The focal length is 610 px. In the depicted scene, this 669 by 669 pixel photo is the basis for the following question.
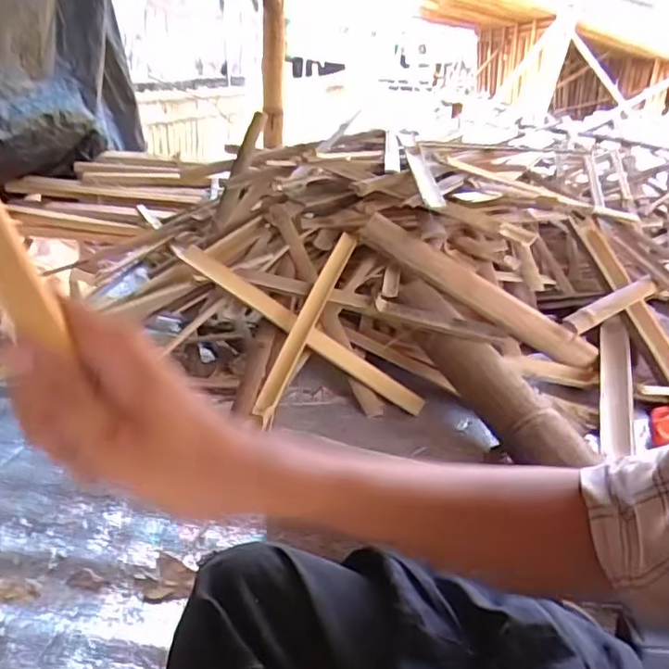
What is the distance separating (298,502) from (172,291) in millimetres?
925

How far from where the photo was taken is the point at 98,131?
197.6cm

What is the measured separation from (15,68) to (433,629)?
5.710 feet

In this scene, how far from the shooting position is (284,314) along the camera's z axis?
1.08m

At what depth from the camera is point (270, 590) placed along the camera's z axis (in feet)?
1.64

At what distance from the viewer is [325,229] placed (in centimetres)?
122.1

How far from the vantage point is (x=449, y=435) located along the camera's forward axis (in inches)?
38.26

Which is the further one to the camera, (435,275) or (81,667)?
(435,275)

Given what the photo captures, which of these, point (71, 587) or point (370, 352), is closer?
point (71, 587)

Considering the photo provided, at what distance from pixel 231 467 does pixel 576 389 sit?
0.94 metres

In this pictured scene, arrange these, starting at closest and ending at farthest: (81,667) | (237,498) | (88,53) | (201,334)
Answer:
(237,498) < (81,667) < (201,334) < (88,53)

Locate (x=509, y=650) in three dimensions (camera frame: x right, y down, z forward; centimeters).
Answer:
(12.8, 23.3, 44.6)

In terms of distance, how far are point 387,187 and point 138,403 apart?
3.175ft

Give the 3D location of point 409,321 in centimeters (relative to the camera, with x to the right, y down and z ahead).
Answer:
(12.5, -2.1, 101.9)

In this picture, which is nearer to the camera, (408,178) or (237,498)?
(237,498)

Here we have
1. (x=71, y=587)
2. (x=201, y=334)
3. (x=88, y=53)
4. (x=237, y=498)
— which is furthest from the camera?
(x=88, y=53)

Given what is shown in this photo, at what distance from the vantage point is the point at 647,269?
120.2 cm

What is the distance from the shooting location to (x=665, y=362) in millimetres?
1119

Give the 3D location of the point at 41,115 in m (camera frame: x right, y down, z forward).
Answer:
(-0.841, -0.629, 1.740)

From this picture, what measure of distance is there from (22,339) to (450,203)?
0.91 m

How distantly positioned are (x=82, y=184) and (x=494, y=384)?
149.2cm

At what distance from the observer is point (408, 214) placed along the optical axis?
1226 millimetres

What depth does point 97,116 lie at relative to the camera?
76.81 inches
